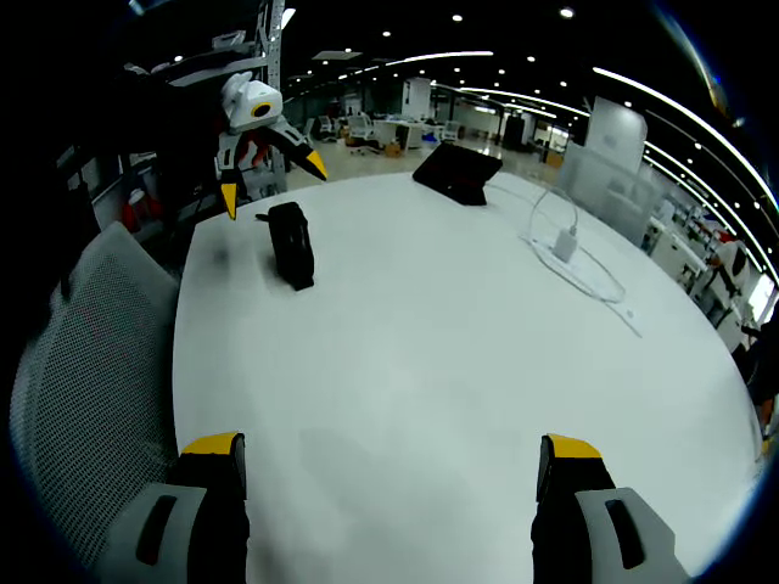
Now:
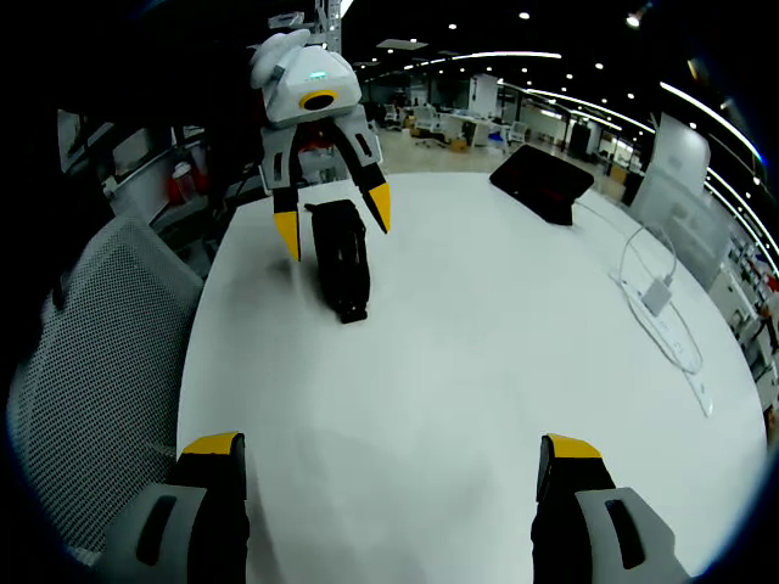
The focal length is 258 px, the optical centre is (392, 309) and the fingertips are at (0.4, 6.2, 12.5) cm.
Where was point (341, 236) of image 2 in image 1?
[291, 226]
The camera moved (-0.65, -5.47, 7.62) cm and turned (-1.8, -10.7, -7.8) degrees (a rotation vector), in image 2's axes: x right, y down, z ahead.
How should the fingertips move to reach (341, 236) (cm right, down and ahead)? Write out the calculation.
In image 1: (291, 226)
Lens distortion: too large to triangulate
Depth by eye: about 22.5 cm
Right of the camera: about -4.6 cm
Down from the camera: about -6.6 cm
Offset = (right, down, depth) - fingertips = (-4.6, -6.6, 22.5) - (0.4, 6.2, 12.5) = (-5.0, -12.8, 10.0) cm
Between the fingers? no
